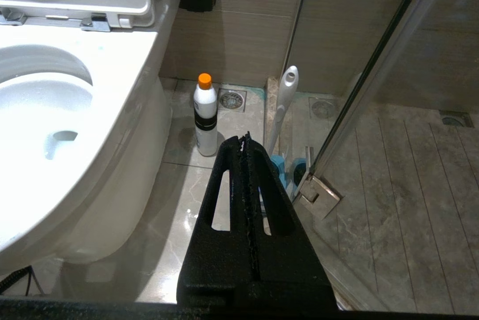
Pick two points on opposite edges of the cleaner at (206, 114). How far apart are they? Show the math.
True size ≈ 5.8 cm
Edge pixels: (194, 115), (216, 114)
Size in the image = sqrt((216 - 194)^2 + (115 - 114)^2) = 22 px
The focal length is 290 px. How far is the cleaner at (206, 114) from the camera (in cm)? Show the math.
Distance from the camera = focal length * true size / size in the image = 290 * 5.8 / 22 = 76.5 cm
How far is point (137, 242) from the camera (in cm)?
75.8
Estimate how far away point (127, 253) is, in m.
0.74
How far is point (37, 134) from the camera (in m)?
0.64
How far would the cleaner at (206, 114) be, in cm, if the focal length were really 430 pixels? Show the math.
Distance from the camera = focal length * true size / size in the image = 430 * 5.8 / 22 = 113.4 cm
